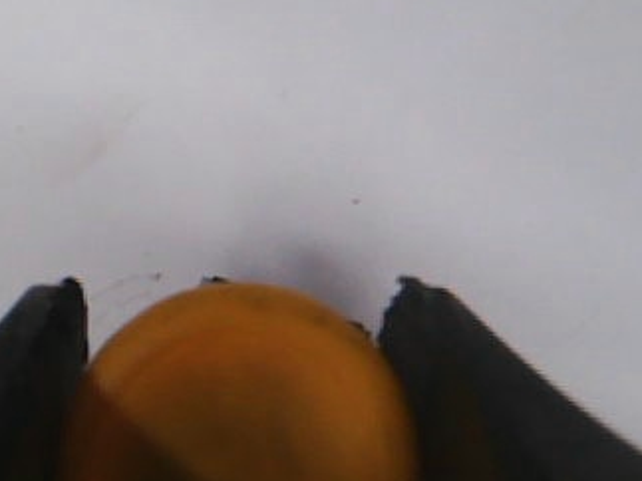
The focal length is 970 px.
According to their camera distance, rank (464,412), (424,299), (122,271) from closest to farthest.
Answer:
1. (464,412)
2. (424,299)
3. (122,271)

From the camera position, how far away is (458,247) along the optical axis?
7.27 inches

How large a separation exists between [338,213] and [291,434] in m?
0.084

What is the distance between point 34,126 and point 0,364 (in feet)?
0.303

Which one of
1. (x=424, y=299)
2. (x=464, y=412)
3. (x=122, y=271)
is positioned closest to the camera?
(x=464, y=412)

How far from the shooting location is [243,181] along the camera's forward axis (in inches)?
7.25

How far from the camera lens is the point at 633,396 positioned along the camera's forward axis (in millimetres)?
183

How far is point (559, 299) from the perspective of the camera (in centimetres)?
18.5

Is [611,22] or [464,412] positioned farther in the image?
[611,22]

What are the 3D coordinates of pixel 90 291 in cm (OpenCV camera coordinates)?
(-4.3, 1.0, 18.0)

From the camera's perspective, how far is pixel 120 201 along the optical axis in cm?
18.3

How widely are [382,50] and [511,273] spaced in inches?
1.90

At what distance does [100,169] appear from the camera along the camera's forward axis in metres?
0.183

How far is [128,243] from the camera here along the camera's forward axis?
0.596 ft

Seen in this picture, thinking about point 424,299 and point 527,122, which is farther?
point 527,122

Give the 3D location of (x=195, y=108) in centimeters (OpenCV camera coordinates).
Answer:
(-2.4, -2.5, 18.5)

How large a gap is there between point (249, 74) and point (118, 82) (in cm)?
2.6

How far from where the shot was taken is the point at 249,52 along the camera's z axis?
0.613 ft

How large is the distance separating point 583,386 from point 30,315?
10.7 centimetres

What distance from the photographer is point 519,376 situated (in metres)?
0.105

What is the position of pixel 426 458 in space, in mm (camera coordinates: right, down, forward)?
(11, 24, 114)

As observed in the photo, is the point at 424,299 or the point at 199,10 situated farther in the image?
the point at 199,10

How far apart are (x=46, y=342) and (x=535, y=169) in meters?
0.107
